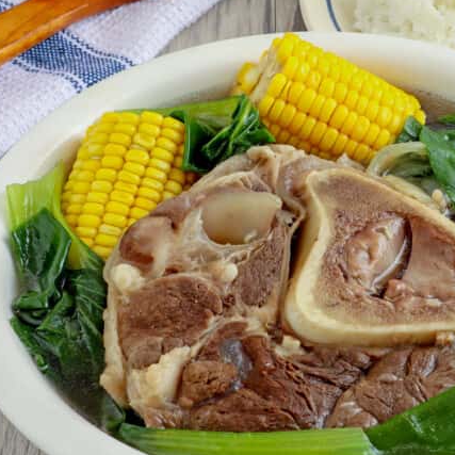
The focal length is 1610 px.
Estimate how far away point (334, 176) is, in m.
0.571
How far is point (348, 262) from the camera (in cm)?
54.5
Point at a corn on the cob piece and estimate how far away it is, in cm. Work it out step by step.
Position in the image: (325, 101)
Endpoints: (240, 69), (423, 120)
Span in pixels = sqrt((423 - 240)**2 + (120 - 69)**2) = 190 px
Actual span ~ 7.4 cm
Depth = focal length * actual span / span in pixels = 1610 * 7.4 / 190 = 62.7 cm
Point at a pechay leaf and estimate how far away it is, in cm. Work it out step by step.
Position in the image: (59, 295)
Endpoints: (29, 182), (101, 423)
Span in pixels = sqrt((101 - 29)**2 + (423 - 182)**2) = 252 px
Actual span ~ 8.8 cm
Depth = focal length * actual span / span in pixels = 1610 * 8.8 / 252 = 56.2 cm
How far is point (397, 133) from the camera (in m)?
0.626
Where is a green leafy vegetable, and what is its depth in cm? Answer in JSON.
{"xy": [368, 447], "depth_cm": 50.8}
